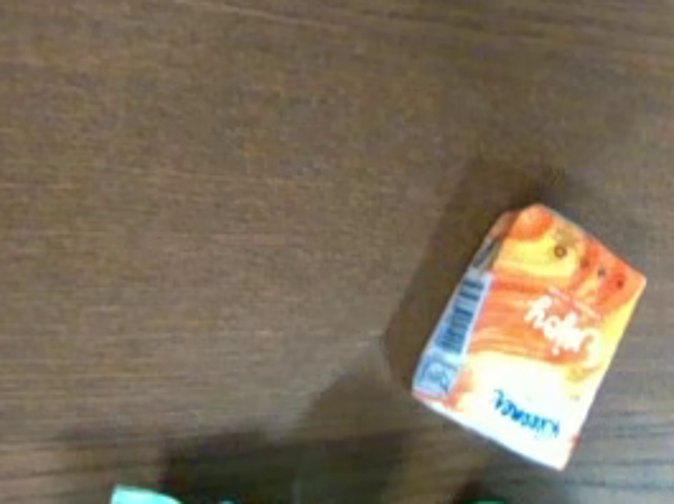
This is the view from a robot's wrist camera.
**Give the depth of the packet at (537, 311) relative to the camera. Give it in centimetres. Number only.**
27

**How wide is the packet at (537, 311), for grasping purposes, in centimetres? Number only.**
6

